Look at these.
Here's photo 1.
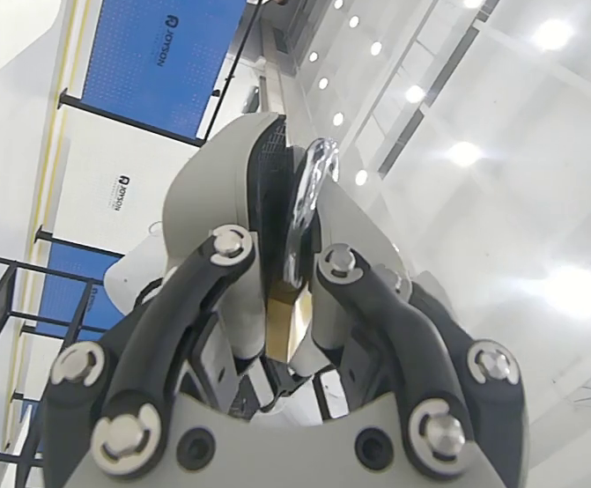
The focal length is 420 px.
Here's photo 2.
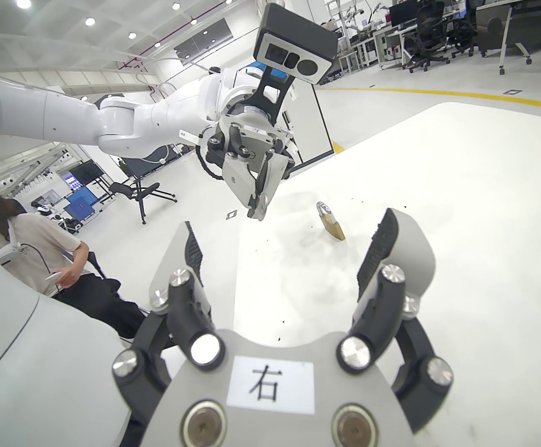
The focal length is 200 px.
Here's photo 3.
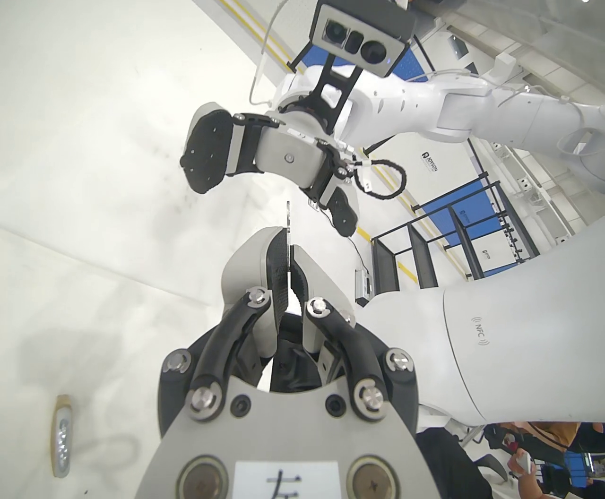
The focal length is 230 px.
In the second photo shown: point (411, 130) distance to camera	44 centimetres
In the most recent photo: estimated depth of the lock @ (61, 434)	14 centimetres
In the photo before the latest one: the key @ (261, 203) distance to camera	16 centimetres
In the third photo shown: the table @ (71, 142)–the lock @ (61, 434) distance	25 centimetres
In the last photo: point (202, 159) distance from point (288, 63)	347 centimetres
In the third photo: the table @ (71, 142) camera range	21 centimetres
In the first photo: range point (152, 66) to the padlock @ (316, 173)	353 centimetres
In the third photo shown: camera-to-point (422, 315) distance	37 centimetres
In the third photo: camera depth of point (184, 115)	33 centimetres
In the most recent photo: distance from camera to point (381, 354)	8 centimetres
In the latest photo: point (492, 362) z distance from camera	28 centimetres
